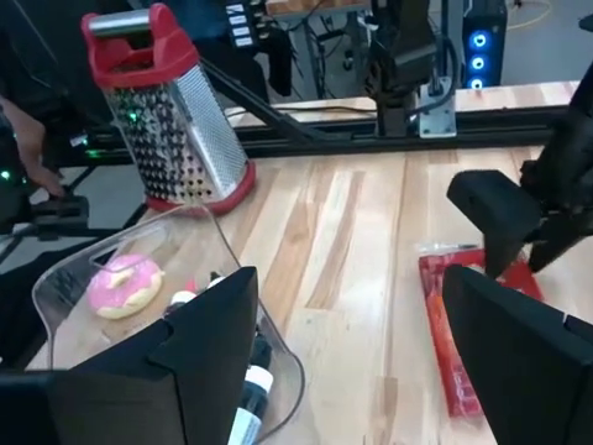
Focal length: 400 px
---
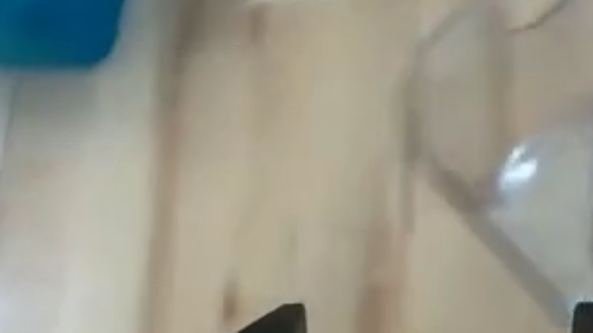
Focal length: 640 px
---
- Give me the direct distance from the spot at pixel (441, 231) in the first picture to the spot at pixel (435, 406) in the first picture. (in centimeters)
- 19.9 cm
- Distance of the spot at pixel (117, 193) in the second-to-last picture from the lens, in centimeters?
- 70.6 cm
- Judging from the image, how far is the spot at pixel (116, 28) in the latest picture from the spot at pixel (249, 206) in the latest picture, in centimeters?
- 13.2 cm
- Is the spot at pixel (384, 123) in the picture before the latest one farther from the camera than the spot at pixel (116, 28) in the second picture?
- yes
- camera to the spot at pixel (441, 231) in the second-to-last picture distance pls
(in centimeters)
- 44.6 cm
